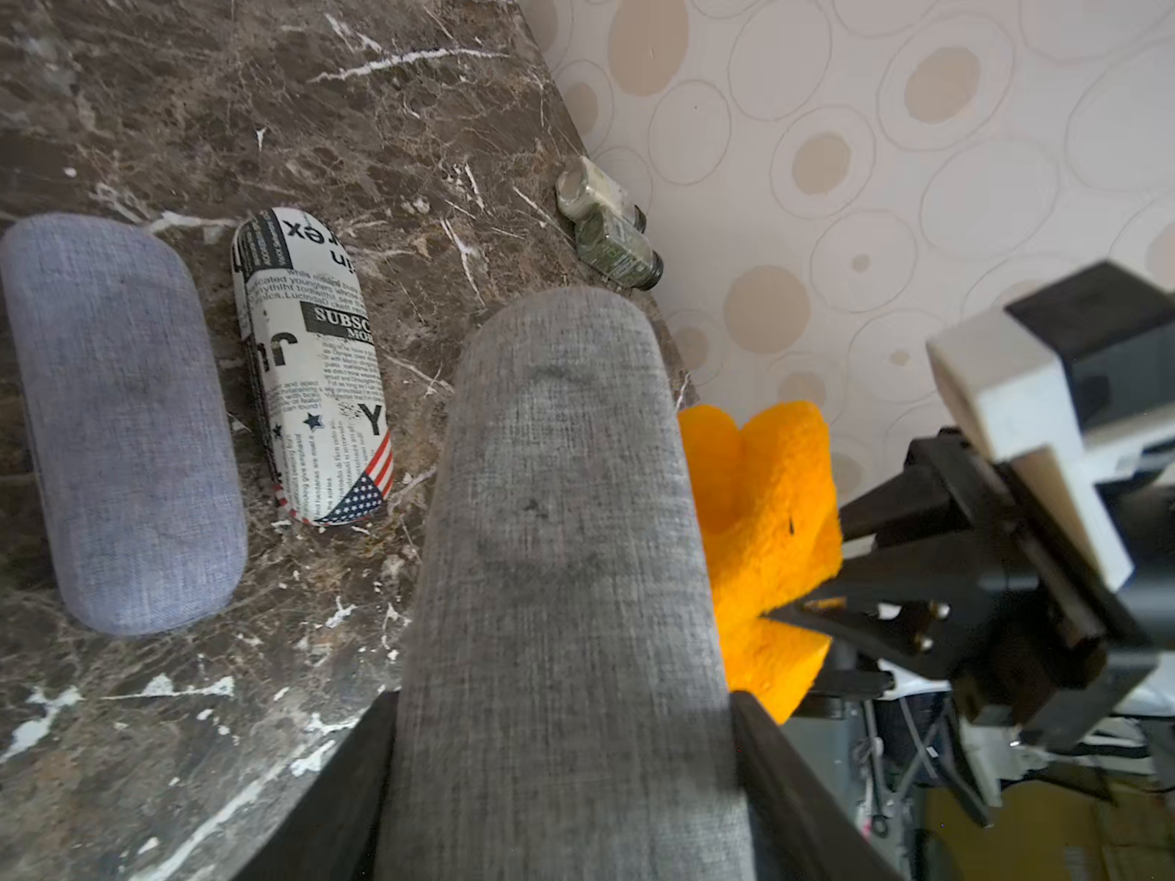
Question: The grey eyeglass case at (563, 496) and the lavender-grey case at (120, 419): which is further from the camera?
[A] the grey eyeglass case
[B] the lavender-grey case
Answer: [B] the lavender-grey case

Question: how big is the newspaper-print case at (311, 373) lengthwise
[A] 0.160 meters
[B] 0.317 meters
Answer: [A] 0.160 meters

